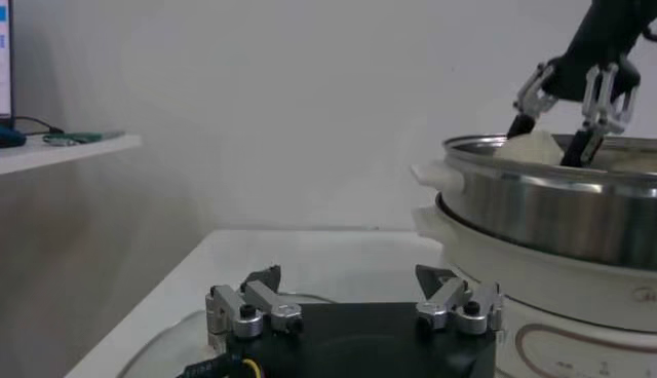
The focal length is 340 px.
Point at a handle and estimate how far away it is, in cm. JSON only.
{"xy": [434, 175], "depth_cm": 35.7}
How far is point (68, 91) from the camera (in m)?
0.682
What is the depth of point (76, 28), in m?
0.650
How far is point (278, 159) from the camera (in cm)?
69.3
